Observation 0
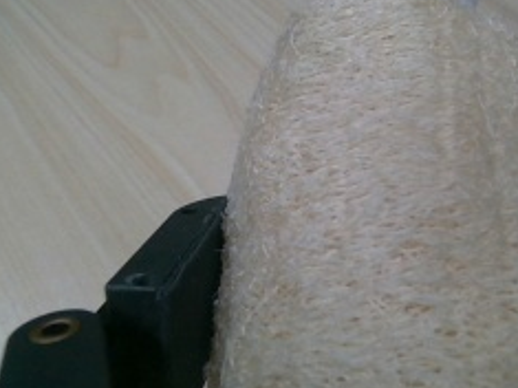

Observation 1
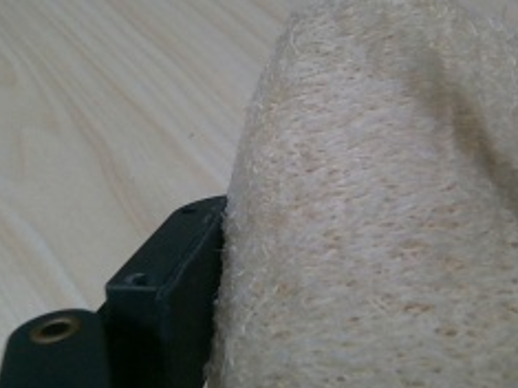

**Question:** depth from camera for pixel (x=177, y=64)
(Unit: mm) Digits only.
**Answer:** 228

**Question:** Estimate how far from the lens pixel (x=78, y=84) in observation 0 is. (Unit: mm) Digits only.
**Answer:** 244

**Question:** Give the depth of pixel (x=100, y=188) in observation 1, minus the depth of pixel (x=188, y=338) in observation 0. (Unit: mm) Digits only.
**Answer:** 122

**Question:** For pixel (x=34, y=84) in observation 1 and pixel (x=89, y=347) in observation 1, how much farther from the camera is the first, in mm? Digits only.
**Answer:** 168

